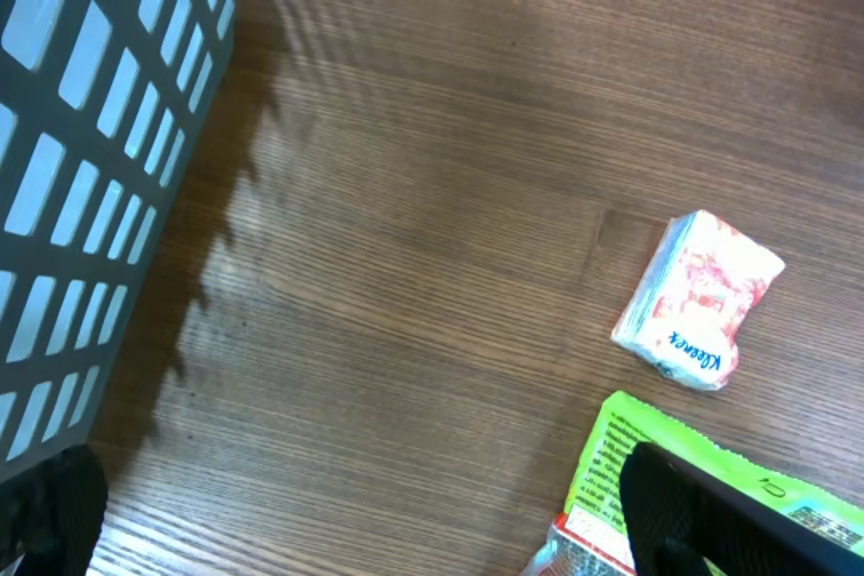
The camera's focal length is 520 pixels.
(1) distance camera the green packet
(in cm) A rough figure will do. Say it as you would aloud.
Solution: twenty-five centimetres
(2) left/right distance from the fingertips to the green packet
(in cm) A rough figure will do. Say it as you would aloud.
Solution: thirteen centimetres to the right
